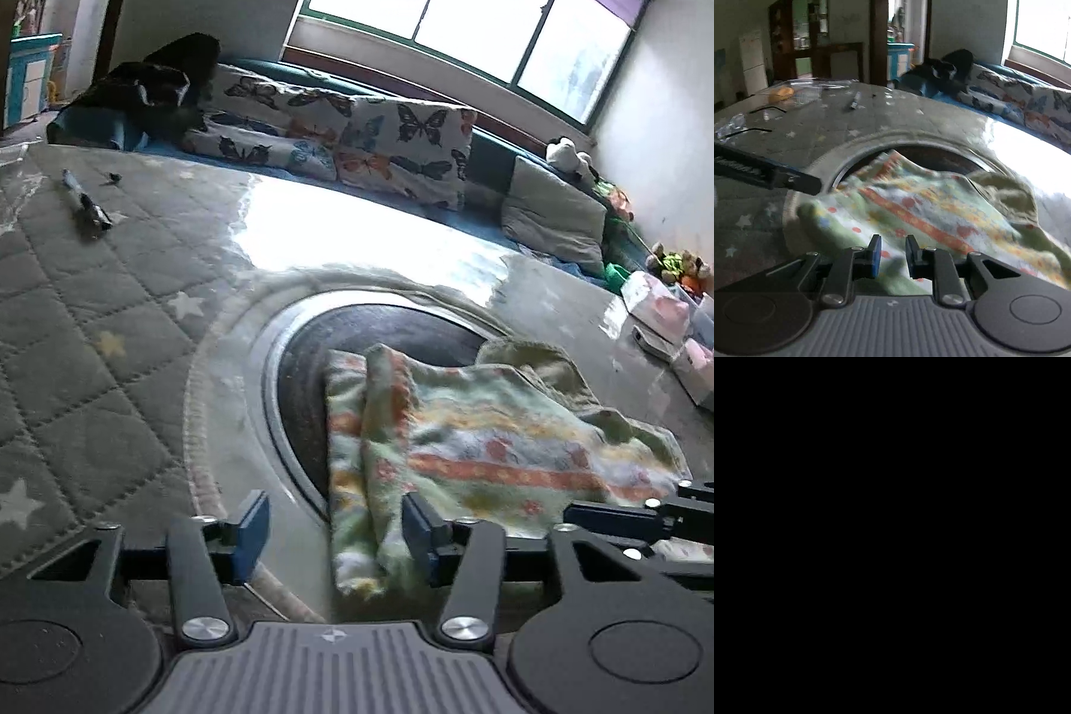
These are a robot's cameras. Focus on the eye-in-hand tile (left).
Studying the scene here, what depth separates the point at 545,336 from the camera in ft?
1.377

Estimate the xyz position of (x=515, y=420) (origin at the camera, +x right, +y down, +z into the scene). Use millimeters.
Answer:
(99, 38, 263)

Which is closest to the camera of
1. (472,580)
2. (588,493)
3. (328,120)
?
(472,580)

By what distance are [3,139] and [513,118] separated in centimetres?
319.2

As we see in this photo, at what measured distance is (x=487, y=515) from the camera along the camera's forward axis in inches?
8.20

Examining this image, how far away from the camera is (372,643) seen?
0.186ft

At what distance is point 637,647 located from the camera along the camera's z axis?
4.4 centimetres

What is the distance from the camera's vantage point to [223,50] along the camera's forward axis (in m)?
1.568

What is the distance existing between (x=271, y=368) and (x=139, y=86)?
1.322 metres

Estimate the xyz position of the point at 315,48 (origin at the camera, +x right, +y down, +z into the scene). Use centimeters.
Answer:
(-20.7, -176.0, 208.1)

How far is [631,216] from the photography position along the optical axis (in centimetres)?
216.2

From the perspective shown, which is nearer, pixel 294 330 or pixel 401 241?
pixel 294 330

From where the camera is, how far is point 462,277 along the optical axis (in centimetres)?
45.1

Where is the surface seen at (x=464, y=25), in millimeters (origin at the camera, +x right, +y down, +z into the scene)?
(694, -2093, 2168)

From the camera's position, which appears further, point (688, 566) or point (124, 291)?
point (124, 291)

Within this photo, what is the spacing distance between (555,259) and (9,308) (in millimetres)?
2048

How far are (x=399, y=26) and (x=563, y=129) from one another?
49.75 inches

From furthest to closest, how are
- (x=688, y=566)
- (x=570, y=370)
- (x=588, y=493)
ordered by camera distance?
1. (x=570, y=370)
2. (x=588, y=493)
3. (x=688, y=566)

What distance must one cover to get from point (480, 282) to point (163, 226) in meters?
0.316

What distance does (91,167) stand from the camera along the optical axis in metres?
0.393

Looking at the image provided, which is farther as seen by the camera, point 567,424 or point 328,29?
point 328,29

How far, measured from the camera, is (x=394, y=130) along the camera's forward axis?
1.701 m

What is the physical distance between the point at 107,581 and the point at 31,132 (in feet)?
10.771
